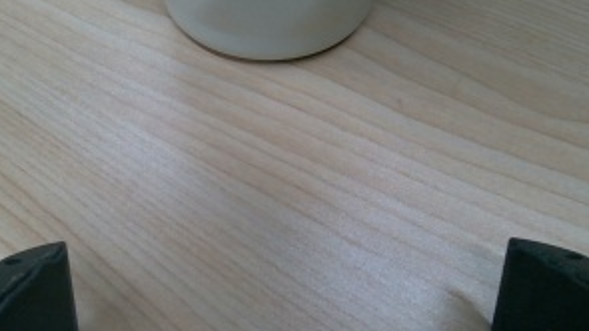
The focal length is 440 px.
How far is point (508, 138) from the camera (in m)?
0.122
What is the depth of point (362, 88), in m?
0.130
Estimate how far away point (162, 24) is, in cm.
14.3
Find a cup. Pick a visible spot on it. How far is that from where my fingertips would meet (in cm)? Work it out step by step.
Where the fingertips would meet: at (281, 248), depth: about 11.2 cm
Cup: at (258, 20), depth: about 12.4 cm
Ahead = object depth - fingertip depth = 12.4 - 11.2 = 1.2 cm
Right of the fingertips: about -0.5 cm
Down from the fingertips: about -6.4 cm
Distance = sqrt(ahead^2 + right^2 + down^2) = sqrt(1.2^2 + (-0.5)^2 + (-6.4)^2) = 6.5 cm
